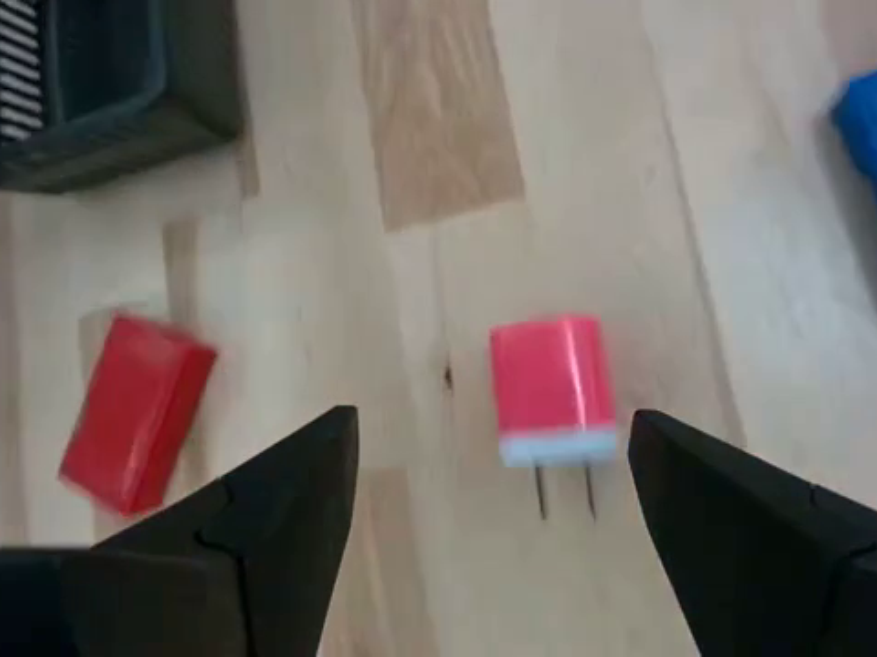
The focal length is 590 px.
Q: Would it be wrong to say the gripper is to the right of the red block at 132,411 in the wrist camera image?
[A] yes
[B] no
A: [B]
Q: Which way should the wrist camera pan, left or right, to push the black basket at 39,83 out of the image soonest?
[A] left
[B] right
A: [B]
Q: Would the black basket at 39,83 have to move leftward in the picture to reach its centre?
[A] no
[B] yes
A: [A]
